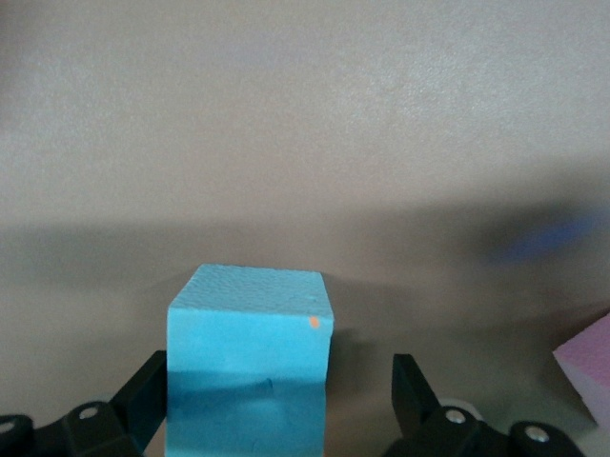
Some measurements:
Of point (228, 46) and the light blue block at (250, 361), the shallower in depth is the light blue block at (250, 361).
Of point (145, 367) and point (568, 210), the one farther from the camera is point (568, 210).
Measured from the camera, point (471, 165) is 18cm away.
From the lens, point (438, 358) is about 20cm away.
